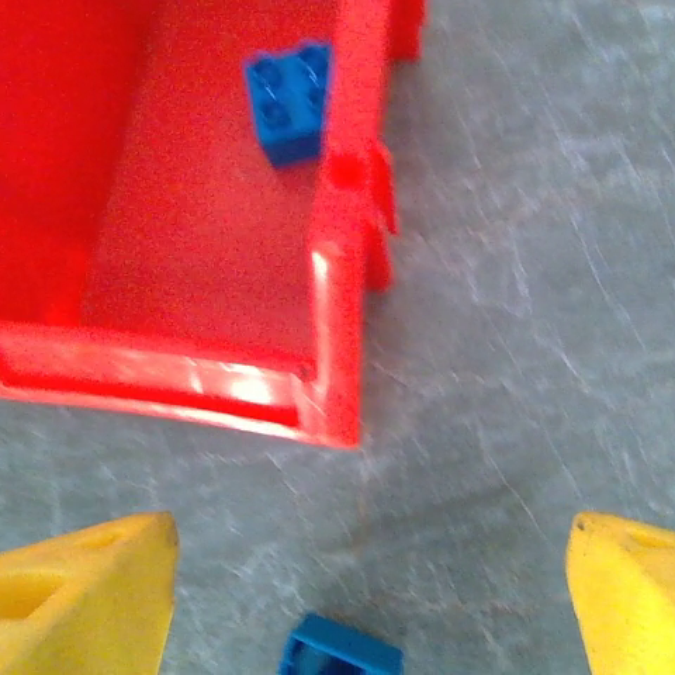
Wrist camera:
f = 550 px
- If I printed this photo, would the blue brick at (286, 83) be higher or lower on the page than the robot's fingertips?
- higher
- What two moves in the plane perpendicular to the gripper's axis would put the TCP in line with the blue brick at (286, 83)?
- left 2.9 cm, up 6.7 cm
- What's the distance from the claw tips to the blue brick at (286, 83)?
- roughly 15.3 cm
